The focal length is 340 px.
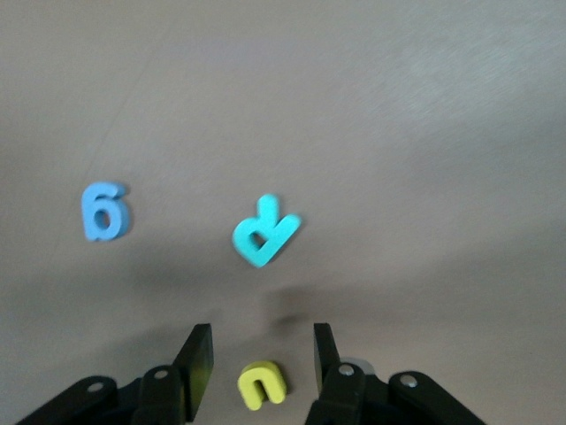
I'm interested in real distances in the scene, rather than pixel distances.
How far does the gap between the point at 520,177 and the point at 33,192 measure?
274mm

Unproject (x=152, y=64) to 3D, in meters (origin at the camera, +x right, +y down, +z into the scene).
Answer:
(-0.073, -0.083, 0.188)

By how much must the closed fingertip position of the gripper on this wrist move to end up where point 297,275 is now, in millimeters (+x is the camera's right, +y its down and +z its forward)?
(18, -25, 27)

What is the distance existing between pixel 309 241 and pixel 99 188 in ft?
0.398

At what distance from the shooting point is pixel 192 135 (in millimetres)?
190

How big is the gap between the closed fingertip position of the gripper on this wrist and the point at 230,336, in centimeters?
4.3

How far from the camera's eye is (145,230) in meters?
0.199

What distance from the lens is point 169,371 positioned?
11.5cm

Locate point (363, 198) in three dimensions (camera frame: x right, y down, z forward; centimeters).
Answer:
(4.2, -0.8, 18.2)

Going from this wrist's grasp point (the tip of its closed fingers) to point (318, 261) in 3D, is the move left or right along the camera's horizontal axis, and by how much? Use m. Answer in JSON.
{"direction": "right", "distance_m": 0.029}

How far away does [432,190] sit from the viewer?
17.7cm

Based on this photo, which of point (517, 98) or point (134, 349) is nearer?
point (517, 98)

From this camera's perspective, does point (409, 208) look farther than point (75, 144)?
No

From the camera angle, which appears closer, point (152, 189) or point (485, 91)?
point (485, 91)

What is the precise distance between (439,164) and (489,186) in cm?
2.8

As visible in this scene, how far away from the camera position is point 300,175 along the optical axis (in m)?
0.185

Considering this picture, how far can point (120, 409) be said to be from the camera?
4.07 inches

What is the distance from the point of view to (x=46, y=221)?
0.679ft

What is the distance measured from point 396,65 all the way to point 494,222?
0.094m

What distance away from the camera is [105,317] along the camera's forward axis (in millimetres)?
209

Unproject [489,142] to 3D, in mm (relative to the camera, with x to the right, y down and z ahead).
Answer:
(103, -36, 170)

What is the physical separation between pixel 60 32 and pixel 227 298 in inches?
7.07

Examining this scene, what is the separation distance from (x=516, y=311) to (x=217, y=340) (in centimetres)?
16.4

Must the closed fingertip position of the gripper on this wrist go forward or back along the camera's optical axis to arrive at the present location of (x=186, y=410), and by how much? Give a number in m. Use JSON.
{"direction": "back", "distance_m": 0.046}

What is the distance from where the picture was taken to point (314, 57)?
0.177 metres
